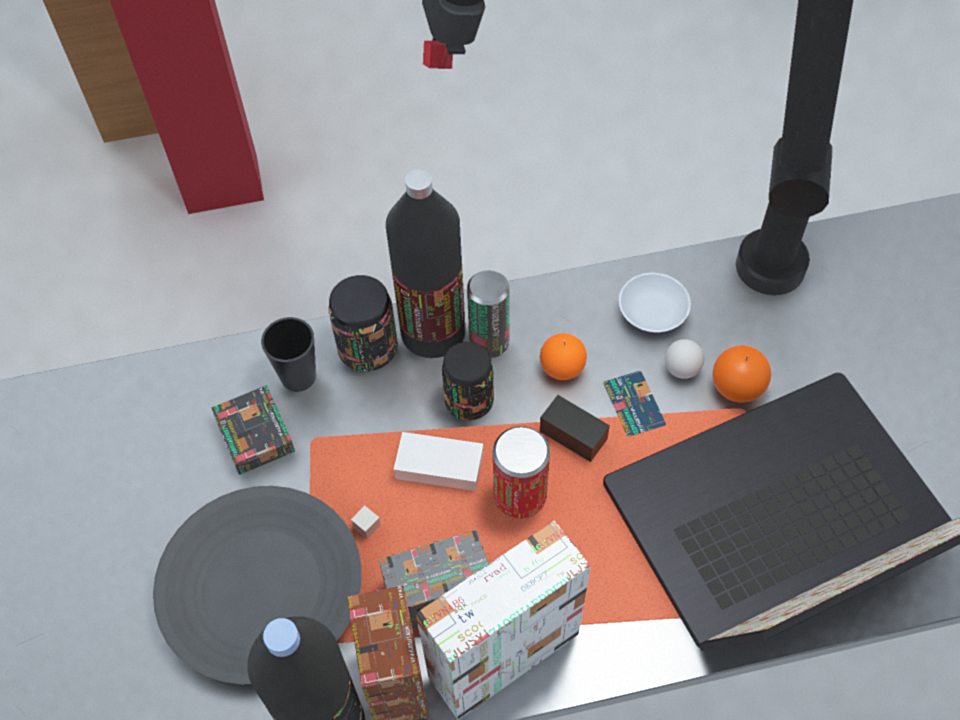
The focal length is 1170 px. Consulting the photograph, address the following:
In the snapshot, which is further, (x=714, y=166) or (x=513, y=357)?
(x=714, y=166)

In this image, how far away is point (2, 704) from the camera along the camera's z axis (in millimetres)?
1319

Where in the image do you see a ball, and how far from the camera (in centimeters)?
(684,358), 148.6 centimeters

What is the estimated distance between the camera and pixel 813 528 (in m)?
1.398

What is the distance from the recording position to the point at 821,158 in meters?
1.389

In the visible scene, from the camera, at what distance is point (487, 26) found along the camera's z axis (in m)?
3.087

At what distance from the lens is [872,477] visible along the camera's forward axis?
1430 mm

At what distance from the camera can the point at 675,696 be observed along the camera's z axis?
2.159 m

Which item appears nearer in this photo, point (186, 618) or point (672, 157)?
point (186, 618)

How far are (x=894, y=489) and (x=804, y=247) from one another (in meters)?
0.358

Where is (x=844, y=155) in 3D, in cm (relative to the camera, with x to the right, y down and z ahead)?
(88.5, -49.6, 283.3)

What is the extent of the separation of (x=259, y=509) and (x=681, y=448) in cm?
52.6

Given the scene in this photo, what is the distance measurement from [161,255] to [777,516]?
1.761m

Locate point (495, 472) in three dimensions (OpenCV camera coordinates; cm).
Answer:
(1.8, 13.1, 135.5)

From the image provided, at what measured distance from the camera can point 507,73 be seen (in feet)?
9.831

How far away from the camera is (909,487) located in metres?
1.424

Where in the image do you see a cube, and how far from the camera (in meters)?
[435, 55], 1.389 meters

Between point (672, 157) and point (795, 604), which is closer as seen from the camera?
point (795, 604)

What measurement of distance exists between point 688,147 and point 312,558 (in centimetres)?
179.0
